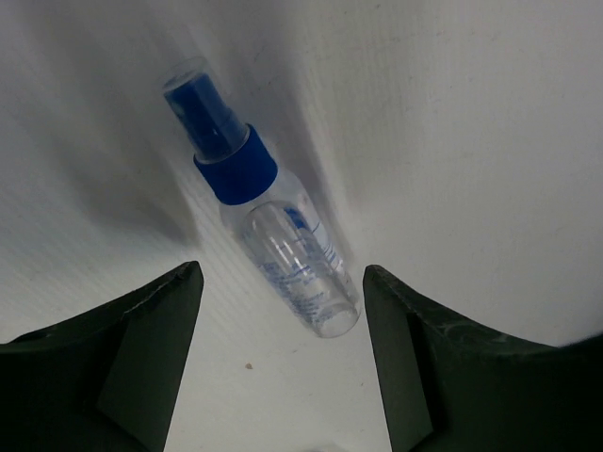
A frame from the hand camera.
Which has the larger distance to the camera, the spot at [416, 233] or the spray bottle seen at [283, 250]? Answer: spot at [416, 233]
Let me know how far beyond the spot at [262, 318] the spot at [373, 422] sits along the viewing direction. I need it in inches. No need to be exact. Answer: 6
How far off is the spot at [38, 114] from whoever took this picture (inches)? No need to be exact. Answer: 4
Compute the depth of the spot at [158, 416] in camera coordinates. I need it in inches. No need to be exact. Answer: 4
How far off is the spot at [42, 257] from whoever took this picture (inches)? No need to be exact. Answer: 6
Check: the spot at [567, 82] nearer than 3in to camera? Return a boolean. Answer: false
